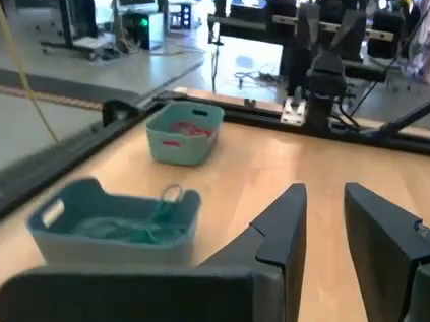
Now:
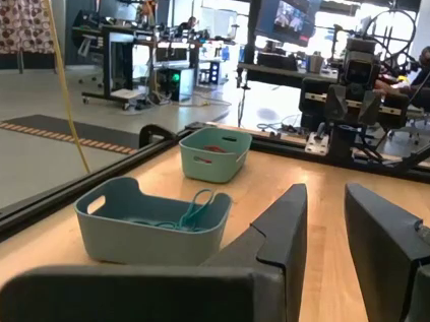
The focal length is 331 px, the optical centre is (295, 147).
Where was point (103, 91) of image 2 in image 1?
[64, 40]
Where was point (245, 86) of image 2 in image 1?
[218, 42]
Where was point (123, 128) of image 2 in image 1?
[90, 81]
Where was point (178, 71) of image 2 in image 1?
[146, 16]
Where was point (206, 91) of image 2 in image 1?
[179, 38]
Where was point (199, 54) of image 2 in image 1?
out of view
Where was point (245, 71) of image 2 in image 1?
[217, 25]
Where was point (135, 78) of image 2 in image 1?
[99, 24]
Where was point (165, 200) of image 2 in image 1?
[130, 199]
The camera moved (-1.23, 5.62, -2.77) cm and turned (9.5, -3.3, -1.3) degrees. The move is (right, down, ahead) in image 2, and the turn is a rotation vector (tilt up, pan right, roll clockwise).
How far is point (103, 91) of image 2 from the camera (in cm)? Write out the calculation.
Same point in image 1: (64, 40)
Lens distortion: small
Without the rotation = (64, 40) rotated by (-9.5, 3.3, 1.3) degrees = (101, 96)
Parallax in y = 96 - 91 = 5 px, too small to triangulate
Depth ≈ 423.0 cm
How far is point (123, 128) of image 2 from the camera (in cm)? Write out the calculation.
Same point in image 1: (90, 81)
Lens distortion: small
Without the rotation = (90, 81) rotated by (-9.5, 3.3, 1.3) degrees = (120, 134)
Parallax in y = 134 - 128 = 6 px, too small to triangulate
Depth ≈ 335.0 cm
